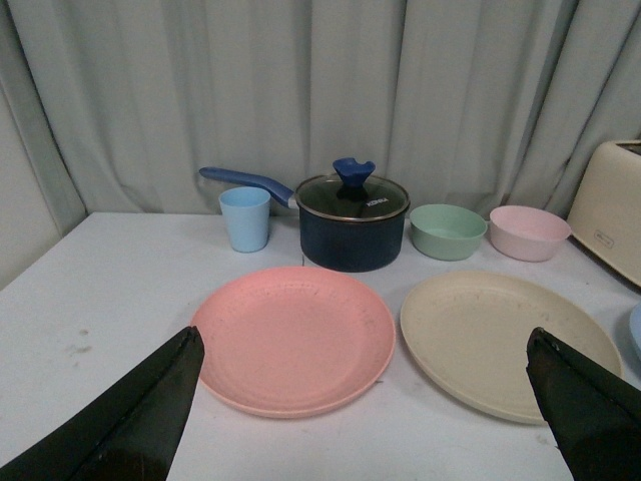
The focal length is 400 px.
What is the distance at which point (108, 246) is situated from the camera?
0.637 meters

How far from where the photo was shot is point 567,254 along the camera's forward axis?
64.6cm

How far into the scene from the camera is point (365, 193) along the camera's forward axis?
58.5 cm

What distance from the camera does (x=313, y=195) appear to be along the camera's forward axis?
591mm

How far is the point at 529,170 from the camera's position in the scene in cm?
64.8

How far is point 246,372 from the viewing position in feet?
1.358

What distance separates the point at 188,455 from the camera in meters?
0.342

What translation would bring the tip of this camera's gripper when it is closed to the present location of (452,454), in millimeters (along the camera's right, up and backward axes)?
(106, -160, -243)

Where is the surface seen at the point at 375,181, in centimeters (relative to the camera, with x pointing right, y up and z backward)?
(8.5, 10.0, -62.1)

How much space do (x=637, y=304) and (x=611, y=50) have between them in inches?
13.62

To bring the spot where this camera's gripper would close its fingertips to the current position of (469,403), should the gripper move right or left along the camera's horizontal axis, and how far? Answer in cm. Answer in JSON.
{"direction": "right", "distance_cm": 13.0}

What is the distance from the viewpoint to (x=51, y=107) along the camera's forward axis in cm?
60.0

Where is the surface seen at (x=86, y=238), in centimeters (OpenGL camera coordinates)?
(-38.6, 1.2, -65.5)

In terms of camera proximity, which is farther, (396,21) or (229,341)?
(396,21)

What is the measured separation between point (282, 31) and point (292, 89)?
78mm

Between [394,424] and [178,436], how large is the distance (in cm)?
32.2

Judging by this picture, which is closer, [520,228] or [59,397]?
[59,397]

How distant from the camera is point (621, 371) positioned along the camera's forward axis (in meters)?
0.388

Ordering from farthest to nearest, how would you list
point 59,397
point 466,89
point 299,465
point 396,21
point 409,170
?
point 409,170, point 466,89, point 396,21, point 59,397, point 299,465

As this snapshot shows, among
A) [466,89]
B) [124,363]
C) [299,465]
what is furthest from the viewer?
[466,89]

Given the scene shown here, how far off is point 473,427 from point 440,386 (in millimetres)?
45

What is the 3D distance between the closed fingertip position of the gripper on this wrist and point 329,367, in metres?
0.338

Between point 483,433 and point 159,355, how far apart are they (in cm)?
36.2

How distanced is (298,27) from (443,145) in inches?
10.86

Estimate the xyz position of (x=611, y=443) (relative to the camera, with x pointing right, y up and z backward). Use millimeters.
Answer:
(55, -37, -74)

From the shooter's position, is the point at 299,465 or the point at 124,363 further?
the point at 124,363

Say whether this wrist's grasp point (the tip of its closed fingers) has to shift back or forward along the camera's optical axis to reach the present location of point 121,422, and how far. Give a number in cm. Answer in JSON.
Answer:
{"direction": "back", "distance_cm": 3.4}
